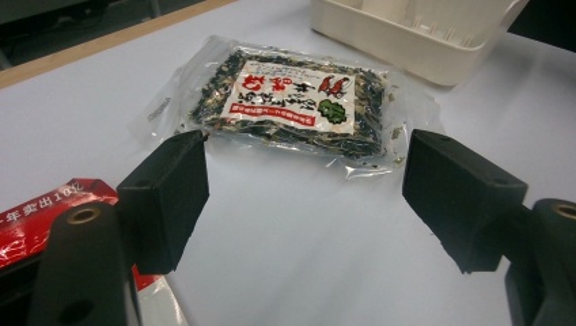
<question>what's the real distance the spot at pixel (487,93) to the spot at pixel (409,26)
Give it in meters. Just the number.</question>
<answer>0.161</answer>
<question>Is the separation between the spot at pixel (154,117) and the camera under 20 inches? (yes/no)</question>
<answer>yes</answer>
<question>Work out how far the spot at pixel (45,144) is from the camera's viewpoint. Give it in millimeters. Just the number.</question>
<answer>247</answer>
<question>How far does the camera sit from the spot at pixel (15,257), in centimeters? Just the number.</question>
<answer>17.5</answer>
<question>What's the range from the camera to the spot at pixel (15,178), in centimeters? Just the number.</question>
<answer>22.3</answer>
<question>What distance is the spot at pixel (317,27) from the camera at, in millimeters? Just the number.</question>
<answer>398</answer>
